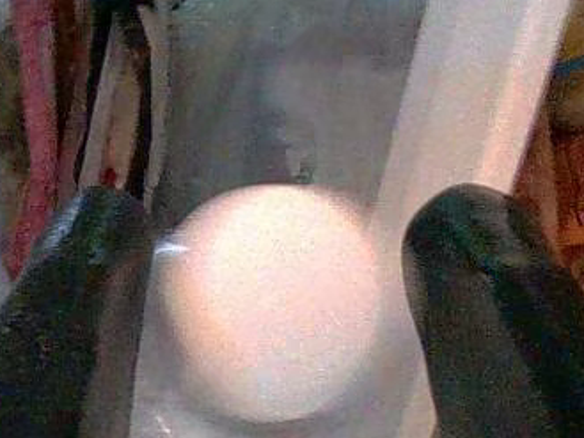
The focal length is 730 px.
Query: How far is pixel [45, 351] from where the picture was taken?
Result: I'd say 6.3 cm.
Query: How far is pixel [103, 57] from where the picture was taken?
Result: I'd say 34.8 cm.
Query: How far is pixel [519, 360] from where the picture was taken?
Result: I'd say 7.0 cm.
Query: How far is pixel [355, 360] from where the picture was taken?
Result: I'd say 11.0 cm.
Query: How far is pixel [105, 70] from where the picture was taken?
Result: I'd say 35.0 cm.
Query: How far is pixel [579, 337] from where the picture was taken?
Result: I'd say 6.8 cm.
